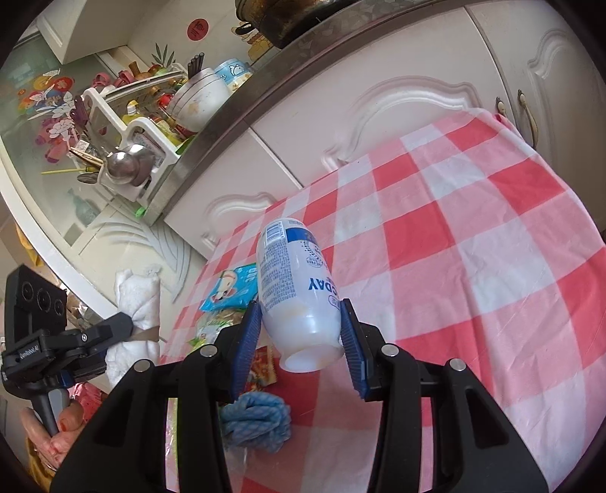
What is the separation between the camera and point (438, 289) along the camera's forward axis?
0.128 meters

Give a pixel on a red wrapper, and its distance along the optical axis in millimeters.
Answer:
(261,368), 174 millimeters

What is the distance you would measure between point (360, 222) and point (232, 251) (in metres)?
0.285

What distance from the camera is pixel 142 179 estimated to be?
438mm

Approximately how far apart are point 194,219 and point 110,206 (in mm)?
310

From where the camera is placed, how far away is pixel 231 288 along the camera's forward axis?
284mm

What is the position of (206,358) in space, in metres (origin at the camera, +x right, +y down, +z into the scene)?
(-0.033, 0.040, 0.072)

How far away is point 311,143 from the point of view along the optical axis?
348mm

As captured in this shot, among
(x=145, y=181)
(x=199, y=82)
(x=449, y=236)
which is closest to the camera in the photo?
(x=449, y=236)

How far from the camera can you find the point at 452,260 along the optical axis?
13.2 centimetres

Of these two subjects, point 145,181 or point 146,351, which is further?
point 145,181

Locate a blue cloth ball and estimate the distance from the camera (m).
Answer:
(258, 421), 0.112 m

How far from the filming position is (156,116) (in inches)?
17.82

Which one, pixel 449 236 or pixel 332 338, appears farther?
pixel 449 236

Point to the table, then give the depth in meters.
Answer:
[474, 247], 0.125 meters

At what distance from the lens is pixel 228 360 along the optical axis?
0.074 metres

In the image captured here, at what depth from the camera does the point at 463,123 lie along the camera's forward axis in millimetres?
208

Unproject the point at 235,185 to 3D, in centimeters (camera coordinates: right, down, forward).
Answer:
(-12.8, -12.4, 44.1)

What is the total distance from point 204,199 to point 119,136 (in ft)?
0.961

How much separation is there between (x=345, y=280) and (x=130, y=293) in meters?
0.169

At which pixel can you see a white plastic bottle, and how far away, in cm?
(295, 288), 10.4 cm
